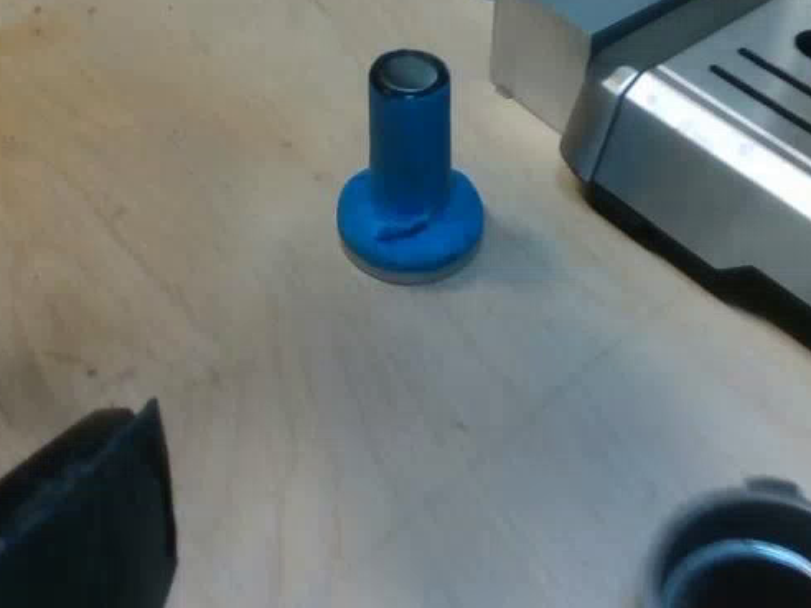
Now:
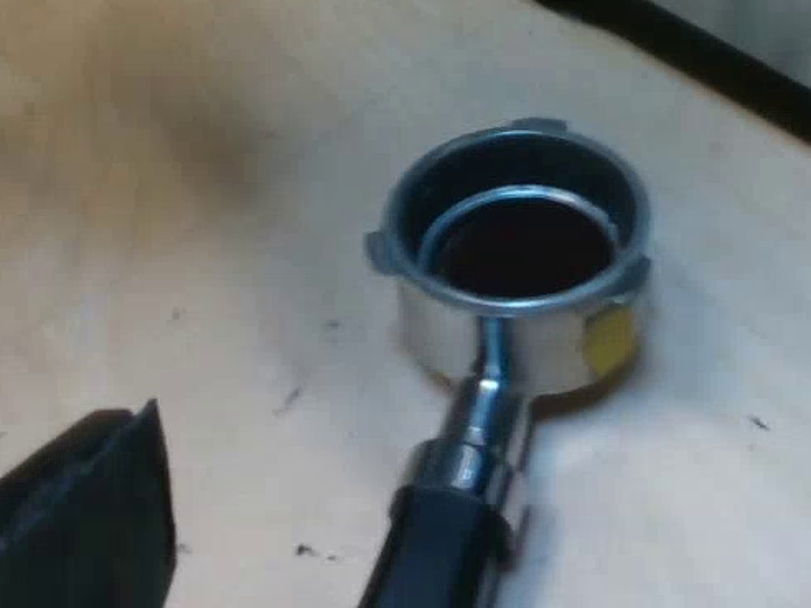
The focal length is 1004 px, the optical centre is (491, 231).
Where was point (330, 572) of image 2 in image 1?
out of view
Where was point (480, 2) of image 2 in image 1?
[650, 284]
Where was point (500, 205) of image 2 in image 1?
[732, 564]
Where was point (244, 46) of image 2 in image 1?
[423, 315]
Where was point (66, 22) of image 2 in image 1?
[242, 271]
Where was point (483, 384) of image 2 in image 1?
out of view
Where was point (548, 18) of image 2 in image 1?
[718, 310]
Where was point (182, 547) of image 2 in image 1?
out of view
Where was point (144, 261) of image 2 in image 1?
[348, 571]
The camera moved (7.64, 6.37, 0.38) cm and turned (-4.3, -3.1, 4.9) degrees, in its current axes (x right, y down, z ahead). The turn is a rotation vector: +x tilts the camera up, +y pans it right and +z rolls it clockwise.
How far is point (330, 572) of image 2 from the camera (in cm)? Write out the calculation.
In image 1: out of view, so can't triangulate
Estimated depth ≈ 21.3 cm
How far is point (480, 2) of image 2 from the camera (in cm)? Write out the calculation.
In image 1: (650, 284)
Lens distortion: small
Without the rotation = (650, 284) rotated by (4.3, 3.1, -4.9) degrees = (707, 193)
Shift in x = 707 − 480 = 227 px
Pixels from centre = 707 − 491 = 216 px
Depth = (focal length × move right − pixels from centre × move ahead) ÷ shift = (1004 × 7.64 − 216 × 0.38) ÷ 227 = (7670.56 − 82.08) ÷ 227 = 7588.48 ÷ 227 = 33.4 cm
